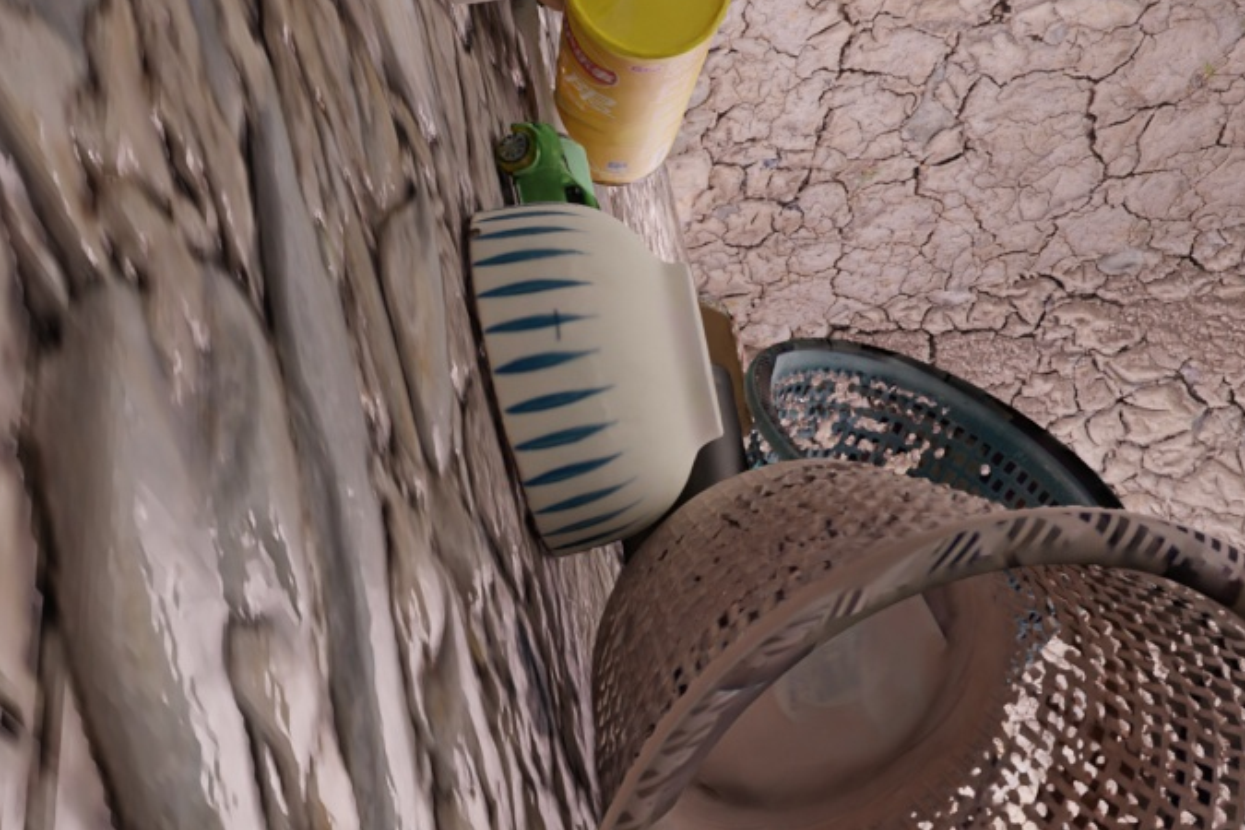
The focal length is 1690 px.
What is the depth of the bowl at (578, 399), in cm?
56.1
